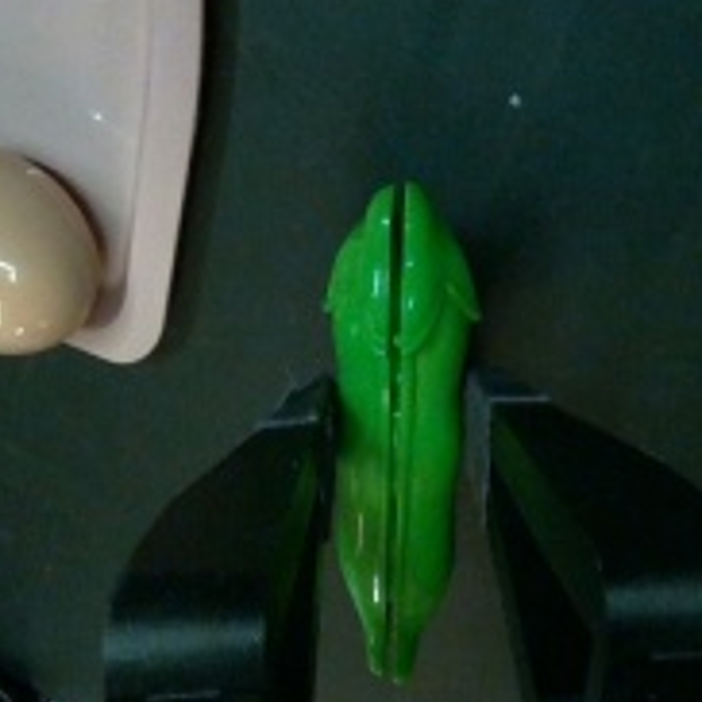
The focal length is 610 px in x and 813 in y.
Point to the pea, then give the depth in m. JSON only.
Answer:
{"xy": [403, 410], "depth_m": 0.123}

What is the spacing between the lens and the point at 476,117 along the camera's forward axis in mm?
140

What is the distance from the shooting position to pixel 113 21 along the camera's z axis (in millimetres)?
158

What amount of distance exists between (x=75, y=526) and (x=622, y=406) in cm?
19.7

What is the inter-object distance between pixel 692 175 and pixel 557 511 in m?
0.080

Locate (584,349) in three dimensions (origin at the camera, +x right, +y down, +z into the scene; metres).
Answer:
(0.059, 0.000, 0.151)

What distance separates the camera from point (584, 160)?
13.6cm

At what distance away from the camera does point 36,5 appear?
163mm

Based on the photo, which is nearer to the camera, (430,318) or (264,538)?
(264,538)

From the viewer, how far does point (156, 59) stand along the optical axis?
152 mm

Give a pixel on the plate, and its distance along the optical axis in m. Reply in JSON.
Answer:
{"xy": [28, 63], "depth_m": 0.170}

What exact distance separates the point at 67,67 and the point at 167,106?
0.035m

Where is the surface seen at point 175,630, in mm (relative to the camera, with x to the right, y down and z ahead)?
(-21, 25, 72)

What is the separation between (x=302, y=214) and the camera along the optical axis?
0.162 meters

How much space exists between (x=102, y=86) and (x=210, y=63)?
33 mm

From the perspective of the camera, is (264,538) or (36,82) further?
(36,82)

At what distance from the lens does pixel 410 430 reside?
0.124 m

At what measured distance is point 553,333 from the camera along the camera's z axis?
152 mm
